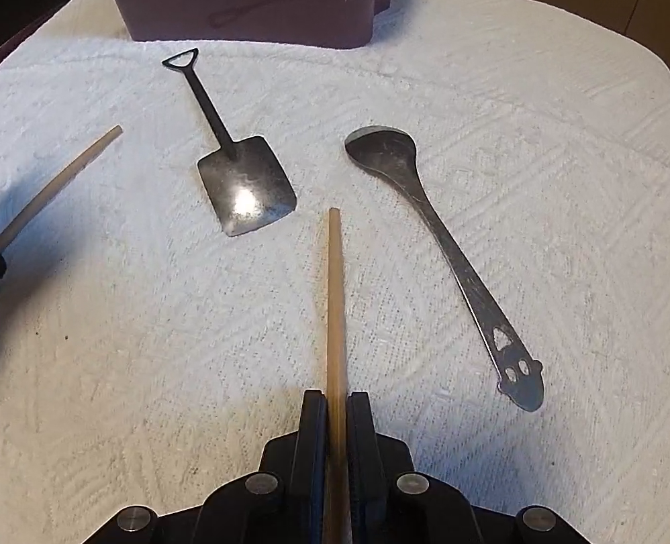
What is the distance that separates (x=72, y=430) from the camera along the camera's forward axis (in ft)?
0.394

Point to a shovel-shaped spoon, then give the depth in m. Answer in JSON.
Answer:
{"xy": [242, 173], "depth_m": 0.164}

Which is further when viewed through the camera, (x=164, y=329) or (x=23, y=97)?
(x=23, y=97)

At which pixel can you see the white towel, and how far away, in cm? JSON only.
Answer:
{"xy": [566, 142], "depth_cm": 17.5}

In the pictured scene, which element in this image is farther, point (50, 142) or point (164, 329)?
point (50, 142)

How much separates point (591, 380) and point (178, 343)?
0.147 metres

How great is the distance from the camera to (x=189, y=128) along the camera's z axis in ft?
0.611

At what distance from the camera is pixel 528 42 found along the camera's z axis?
218mm

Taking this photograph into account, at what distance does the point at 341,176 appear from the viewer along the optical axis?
0.546ft

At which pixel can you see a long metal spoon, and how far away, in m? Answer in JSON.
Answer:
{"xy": [458, 263], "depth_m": 0.146}

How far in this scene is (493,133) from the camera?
0.580 ft

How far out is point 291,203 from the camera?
0.528ft

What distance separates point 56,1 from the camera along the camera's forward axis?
148.4cm

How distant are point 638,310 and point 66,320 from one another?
231 mm

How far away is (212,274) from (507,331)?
0.107 m

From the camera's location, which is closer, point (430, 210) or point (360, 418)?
point (360, 418)

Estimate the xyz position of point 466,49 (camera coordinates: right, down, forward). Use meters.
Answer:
(0.078, -0.132, 0.211)

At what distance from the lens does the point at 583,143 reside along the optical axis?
0.175 meters

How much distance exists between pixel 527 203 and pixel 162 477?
17.2 cm

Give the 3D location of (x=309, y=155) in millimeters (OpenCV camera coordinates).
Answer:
(-11, -50, 173)
